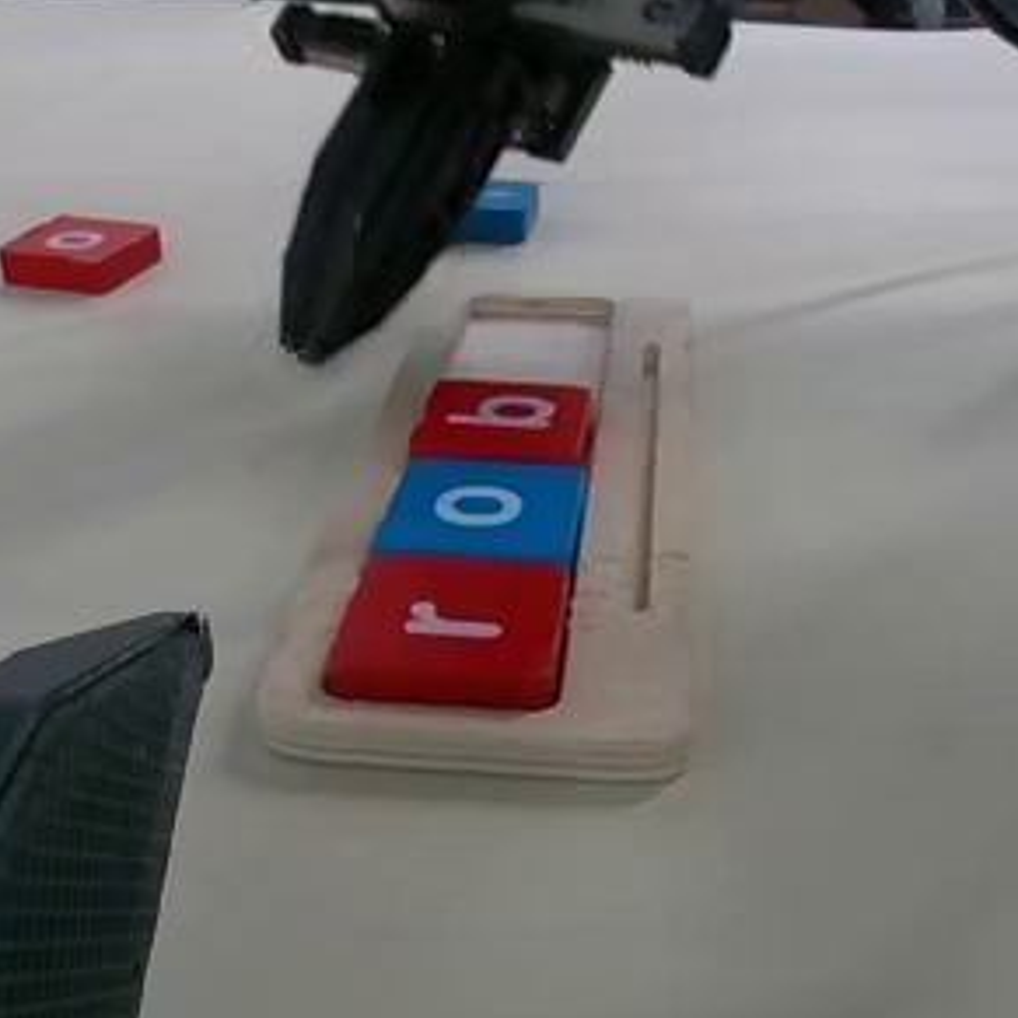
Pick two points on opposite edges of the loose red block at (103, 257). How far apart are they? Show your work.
Physical size ≈ 3.9 cm
Edge pixels: (2, 249), (159, 262)
Size in pixels = √((159 − 2)² + (262 − 249)²) = 158 px
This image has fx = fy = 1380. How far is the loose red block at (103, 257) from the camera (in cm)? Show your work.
Depth = focal length × physical size ÷ size in pixels = 1380 × 3.9 ÷ 158 = 34.1 cm
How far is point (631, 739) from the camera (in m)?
0.190
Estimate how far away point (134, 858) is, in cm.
8.6
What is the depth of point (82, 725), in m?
0.079
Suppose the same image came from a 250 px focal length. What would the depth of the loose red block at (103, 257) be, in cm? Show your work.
Depth = focal length × physical size ÷ size in pixels = 250 × 3.9 ÷ 158 = 6.2 cm
